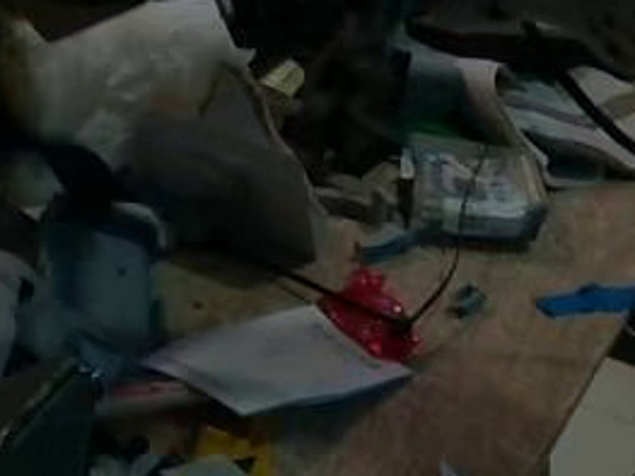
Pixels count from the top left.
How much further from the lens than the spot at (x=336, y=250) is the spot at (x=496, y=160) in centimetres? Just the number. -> 9.1
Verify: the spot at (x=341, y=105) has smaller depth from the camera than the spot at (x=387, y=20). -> no
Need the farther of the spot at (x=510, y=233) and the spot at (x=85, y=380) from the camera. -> spot at (x=510, y=233)
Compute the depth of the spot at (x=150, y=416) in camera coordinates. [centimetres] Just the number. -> 30.4
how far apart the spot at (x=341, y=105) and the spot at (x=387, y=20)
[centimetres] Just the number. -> 20.6
